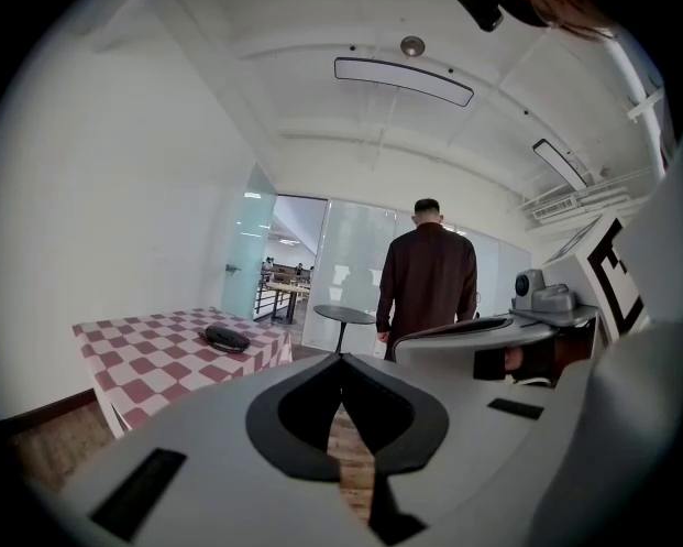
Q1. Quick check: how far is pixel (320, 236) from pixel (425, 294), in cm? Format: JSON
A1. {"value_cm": 199.2}

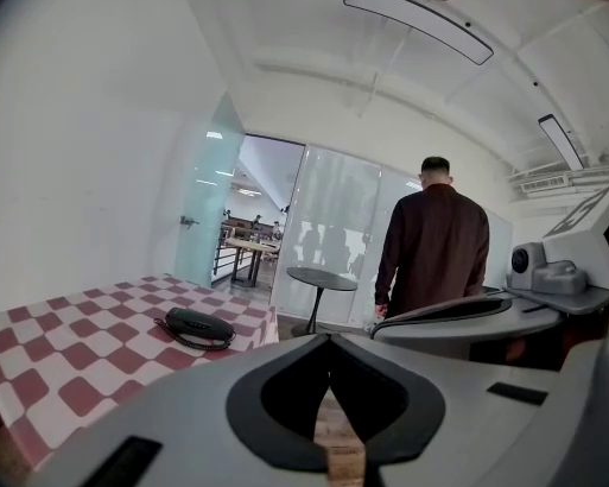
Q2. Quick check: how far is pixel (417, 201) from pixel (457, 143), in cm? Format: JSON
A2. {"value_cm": 288.6}

